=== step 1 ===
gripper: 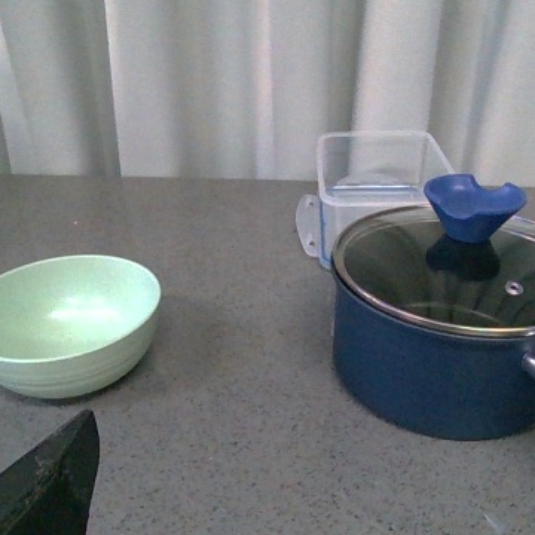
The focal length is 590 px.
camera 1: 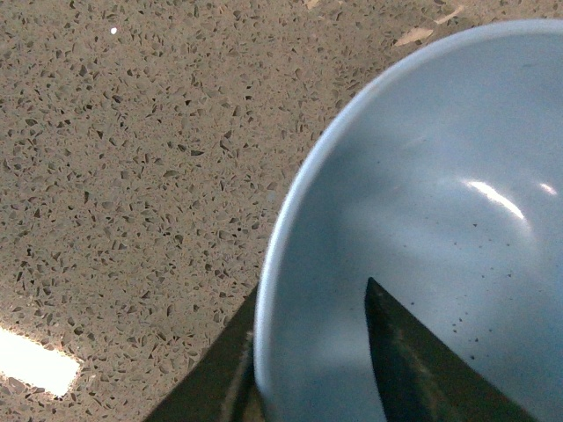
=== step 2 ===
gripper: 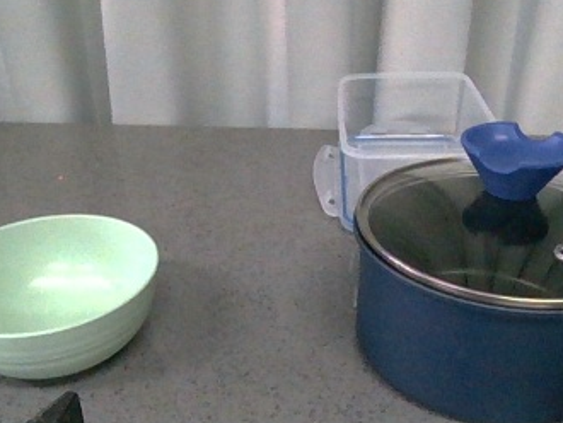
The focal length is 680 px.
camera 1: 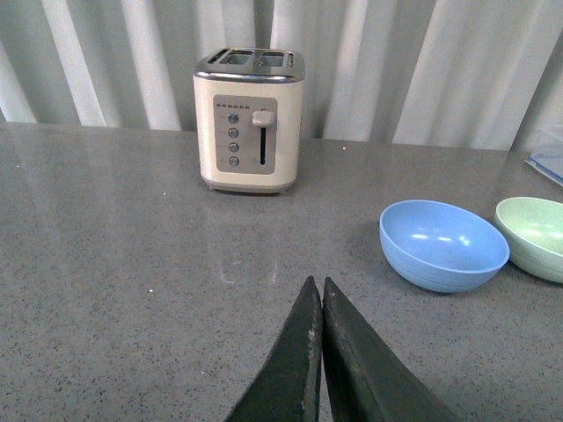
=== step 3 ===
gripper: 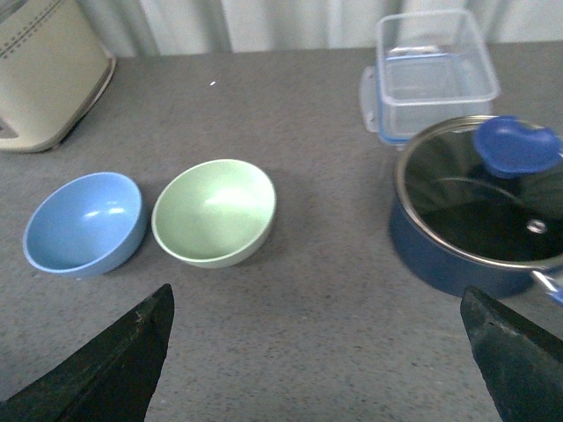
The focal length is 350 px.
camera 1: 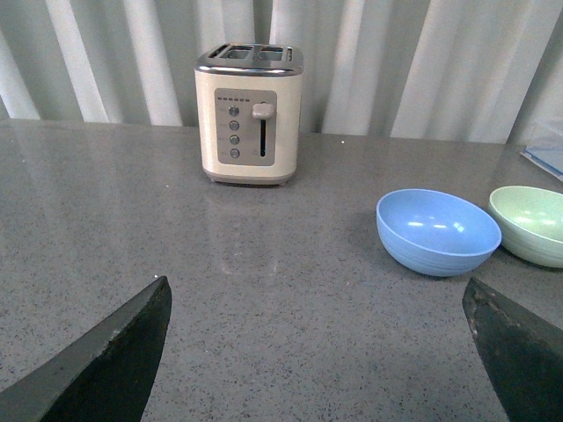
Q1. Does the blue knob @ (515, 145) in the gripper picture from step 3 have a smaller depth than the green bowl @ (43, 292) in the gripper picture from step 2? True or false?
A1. true

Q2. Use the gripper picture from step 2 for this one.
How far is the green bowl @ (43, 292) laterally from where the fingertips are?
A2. left by 17.9 cm

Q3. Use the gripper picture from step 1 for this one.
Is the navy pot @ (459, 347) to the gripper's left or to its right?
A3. right

